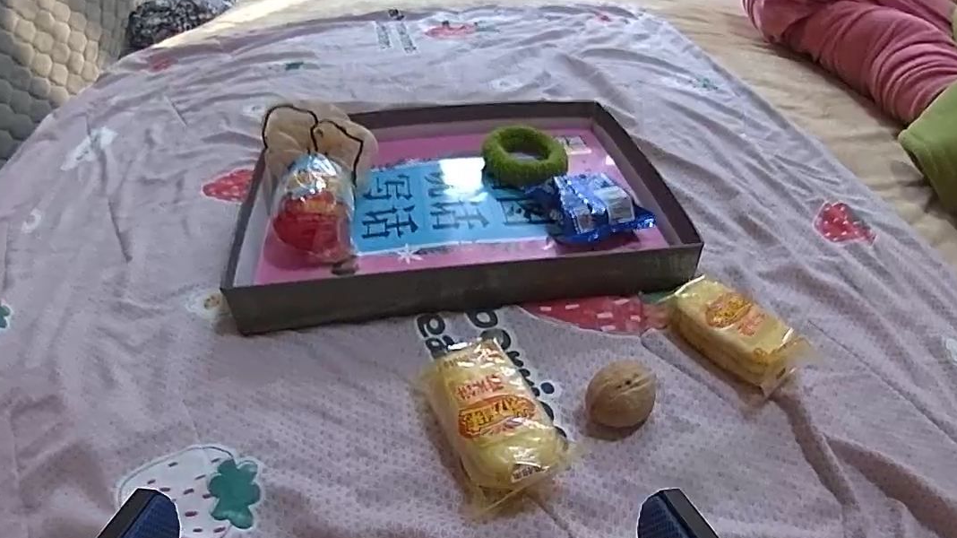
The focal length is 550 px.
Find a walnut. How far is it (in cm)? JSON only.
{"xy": [620, 399], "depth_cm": 24.3}
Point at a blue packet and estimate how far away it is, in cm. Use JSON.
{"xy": [593, 209], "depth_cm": 34.9}
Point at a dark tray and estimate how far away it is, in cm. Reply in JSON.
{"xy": [468, 294], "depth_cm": 32.8}
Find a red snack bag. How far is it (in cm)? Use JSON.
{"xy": [315, 209], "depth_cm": 34.7}
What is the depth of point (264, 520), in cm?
23.5
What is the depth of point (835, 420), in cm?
23.4
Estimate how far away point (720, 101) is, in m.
0.530
